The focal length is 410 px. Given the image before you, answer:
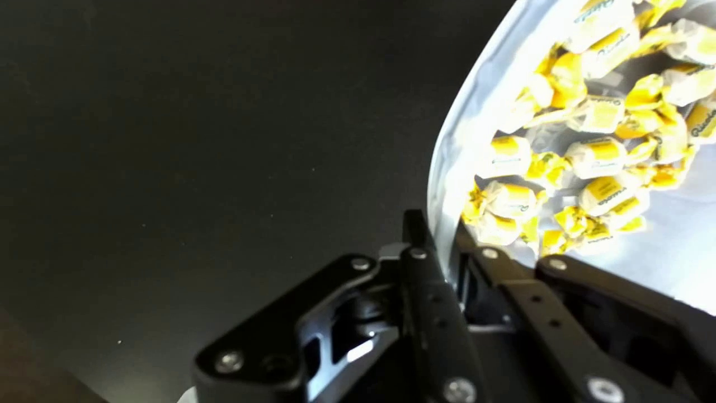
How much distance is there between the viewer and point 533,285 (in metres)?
0.104

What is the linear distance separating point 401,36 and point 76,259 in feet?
1.005

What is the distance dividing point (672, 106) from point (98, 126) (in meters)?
0.314

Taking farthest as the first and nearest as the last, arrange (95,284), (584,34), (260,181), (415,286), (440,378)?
(95,284) → (260,181) → (584,34) → (415,286) → (440,378)

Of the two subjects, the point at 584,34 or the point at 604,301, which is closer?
the point at 604,301

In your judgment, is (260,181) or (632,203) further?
(260,181)

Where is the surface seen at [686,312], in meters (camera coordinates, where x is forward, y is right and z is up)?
(0.100, 0.079, -0.027)

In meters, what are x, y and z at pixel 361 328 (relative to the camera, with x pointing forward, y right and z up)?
(0.123, 0.000, -0.038)

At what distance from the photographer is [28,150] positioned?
0.275 metres

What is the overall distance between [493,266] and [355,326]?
45 mm

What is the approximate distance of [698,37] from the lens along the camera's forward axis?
0.170m

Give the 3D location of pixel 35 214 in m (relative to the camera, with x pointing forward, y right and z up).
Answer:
(0.307, -0.242, -0.008)

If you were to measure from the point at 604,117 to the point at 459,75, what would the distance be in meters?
0.070

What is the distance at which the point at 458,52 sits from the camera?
20.5 cm

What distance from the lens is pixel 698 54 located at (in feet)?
0.569

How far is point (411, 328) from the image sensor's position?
0.090m

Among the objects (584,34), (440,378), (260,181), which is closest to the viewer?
(440,378)

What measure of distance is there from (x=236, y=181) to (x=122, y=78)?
8.6 cm

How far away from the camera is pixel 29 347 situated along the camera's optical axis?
0.412 meters

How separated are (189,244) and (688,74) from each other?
1.013 ft

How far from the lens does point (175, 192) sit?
0.277m

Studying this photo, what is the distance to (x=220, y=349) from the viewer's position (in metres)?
0.088

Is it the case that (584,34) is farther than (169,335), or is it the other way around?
(169,335)
